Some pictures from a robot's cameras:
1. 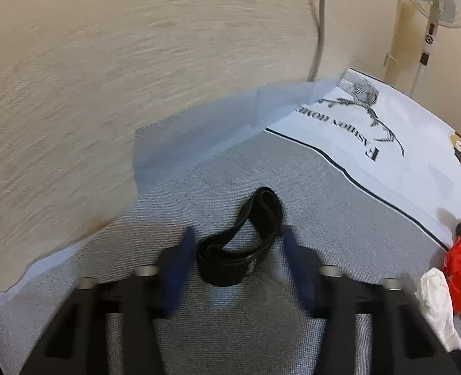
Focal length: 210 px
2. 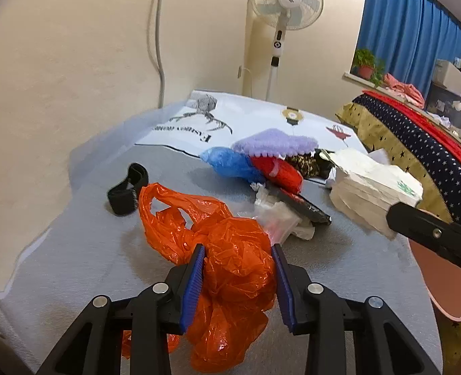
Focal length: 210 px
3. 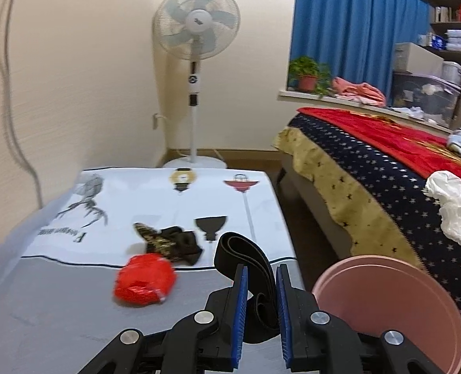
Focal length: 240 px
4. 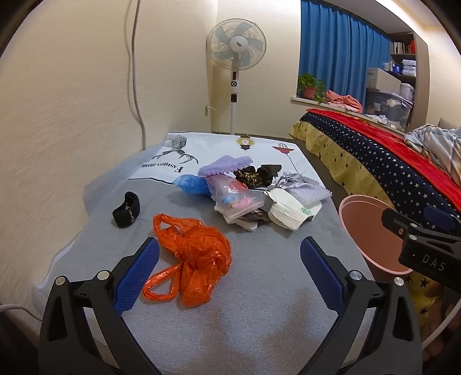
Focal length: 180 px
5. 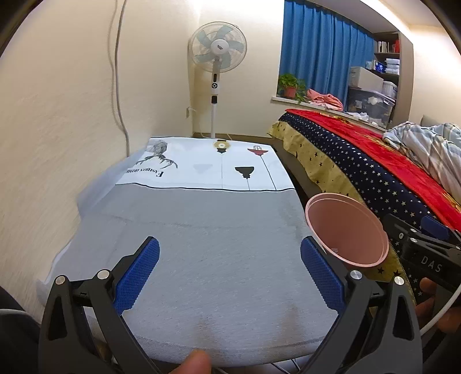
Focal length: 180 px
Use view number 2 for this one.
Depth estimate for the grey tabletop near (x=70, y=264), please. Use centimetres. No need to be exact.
about 15 centimeters
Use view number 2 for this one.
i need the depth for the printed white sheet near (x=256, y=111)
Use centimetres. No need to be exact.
about 51 centimeters
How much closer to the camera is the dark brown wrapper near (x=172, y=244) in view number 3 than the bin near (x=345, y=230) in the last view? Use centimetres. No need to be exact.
12 centimeters
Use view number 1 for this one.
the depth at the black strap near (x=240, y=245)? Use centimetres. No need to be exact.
about 13 centimeters
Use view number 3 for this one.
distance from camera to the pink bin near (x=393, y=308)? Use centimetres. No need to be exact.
about 32 centimeters
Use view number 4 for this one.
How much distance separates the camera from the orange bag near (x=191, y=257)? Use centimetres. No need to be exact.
about 18 centimeters
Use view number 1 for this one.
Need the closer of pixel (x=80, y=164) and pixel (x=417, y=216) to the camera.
pixel (x=80, y=164)
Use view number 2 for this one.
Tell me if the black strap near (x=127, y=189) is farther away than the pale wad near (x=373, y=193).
yes
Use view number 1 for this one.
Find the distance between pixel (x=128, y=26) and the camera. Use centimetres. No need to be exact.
about 8 centimeters
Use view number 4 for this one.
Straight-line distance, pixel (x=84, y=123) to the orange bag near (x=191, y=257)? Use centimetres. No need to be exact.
about 29 centimeters
